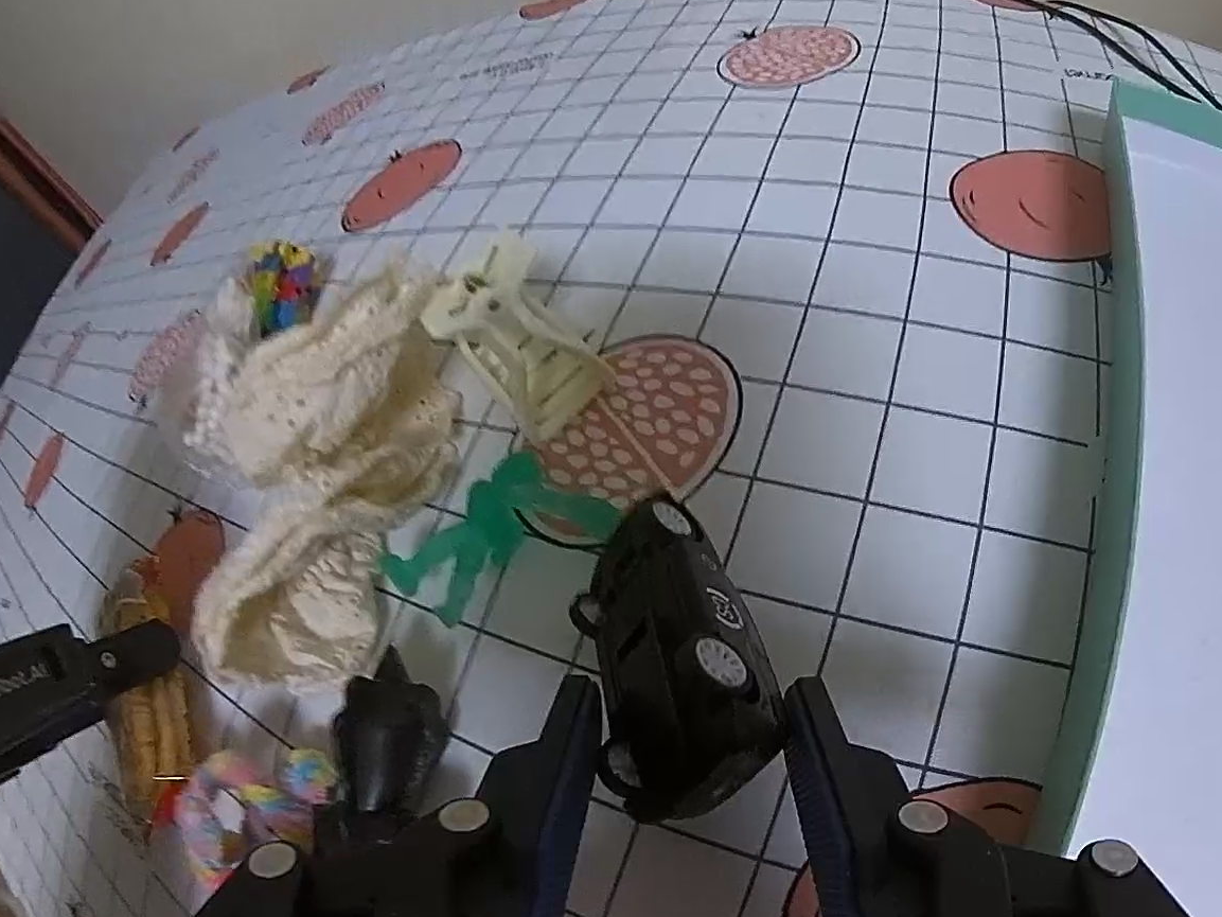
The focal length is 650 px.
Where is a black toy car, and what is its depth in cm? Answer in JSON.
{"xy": [679, 656], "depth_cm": 10.8}
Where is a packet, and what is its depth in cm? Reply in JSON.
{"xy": [144, 720], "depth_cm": 15.3}
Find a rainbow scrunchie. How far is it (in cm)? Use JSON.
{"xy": [250, 805], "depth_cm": 13.6}
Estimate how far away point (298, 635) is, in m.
0.155
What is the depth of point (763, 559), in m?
0.157
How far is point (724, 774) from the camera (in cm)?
10.3
